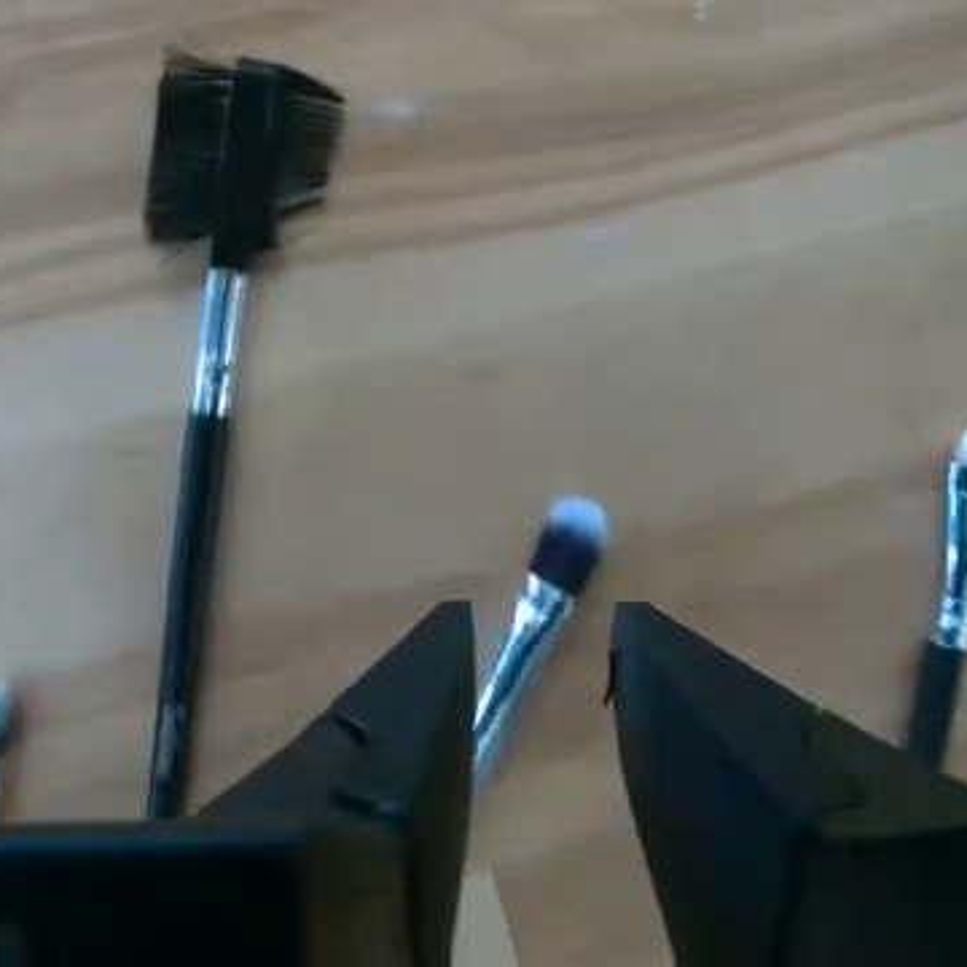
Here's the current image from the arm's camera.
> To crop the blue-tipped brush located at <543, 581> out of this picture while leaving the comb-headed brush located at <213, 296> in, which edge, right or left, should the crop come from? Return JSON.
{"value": "right"}
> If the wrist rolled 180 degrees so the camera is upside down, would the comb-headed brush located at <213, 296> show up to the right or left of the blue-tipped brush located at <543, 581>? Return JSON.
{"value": "right"}
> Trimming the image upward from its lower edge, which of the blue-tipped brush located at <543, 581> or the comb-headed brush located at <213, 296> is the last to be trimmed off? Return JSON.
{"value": "the comb-headed brush"}
